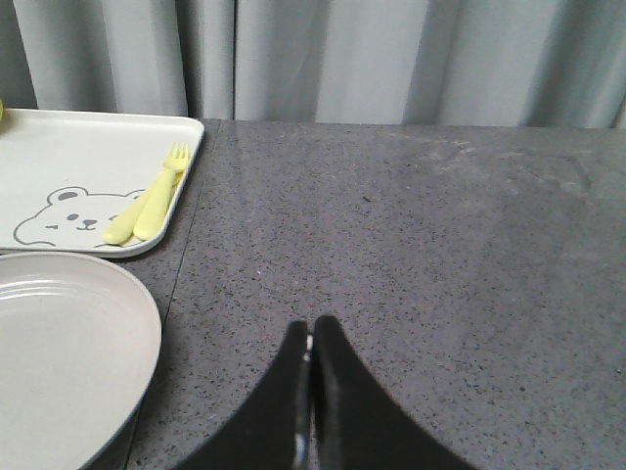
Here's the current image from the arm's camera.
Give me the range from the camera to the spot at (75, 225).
Its depth is about 43 centimetres.
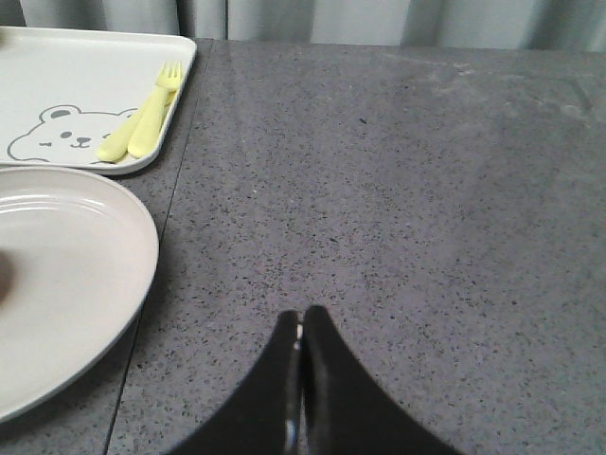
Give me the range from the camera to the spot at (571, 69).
Its depth is about 60 centimetres.
